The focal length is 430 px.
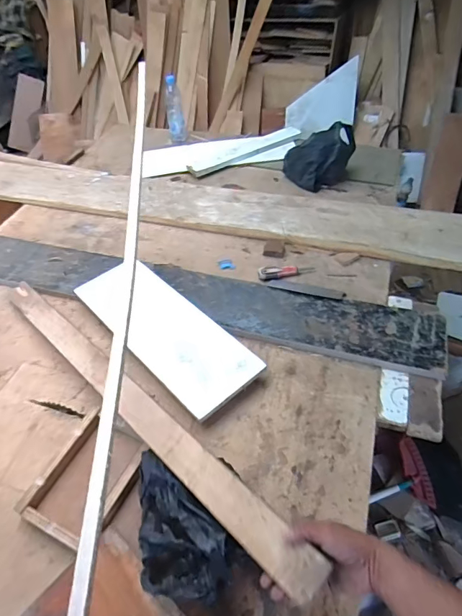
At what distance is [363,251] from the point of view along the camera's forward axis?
1.185 m

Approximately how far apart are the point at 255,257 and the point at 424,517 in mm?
991

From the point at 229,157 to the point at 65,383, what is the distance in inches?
39.92

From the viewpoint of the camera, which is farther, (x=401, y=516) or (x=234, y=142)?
(x=234, y=142)

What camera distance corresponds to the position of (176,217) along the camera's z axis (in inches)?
51.42

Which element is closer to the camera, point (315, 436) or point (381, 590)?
point (381, 590)

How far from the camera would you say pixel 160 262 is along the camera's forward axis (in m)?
1.189

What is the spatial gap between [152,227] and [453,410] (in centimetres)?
130.5

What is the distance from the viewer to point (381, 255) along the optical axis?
3.828ft

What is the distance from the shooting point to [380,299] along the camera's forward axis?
107.5 centimetres

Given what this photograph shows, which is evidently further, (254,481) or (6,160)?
(6,160)

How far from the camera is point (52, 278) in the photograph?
1150mm

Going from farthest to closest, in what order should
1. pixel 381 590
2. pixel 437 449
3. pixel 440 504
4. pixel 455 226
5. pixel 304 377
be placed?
pixel 437 449 > pixel 440 504 > pixel 455 226 > pixel 304 377 > pixel 381 590

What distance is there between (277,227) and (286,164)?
1.105 feet

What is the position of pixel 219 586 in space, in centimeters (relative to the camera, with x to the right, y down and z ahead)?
(-1.5, 36.1, 55.2)

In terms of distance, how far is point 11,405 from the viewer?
0.899 metres

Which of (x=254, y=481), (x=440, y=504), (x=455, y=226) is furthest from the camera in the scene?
(x=440, y=504)

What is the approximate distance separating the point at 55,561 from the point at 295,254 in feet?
2.970

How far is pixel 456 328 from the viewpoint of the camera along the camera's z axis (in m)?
2.021

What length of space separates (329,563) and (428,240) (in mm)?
852

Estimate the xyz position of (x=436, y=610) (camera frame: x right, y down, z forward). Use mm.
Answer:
(215, 317, 447)

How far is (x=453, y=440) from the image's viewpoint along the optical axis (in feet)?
5.126

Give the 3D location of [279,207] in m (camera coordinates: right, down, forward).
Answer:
(0.145, -0.299, 1.272)
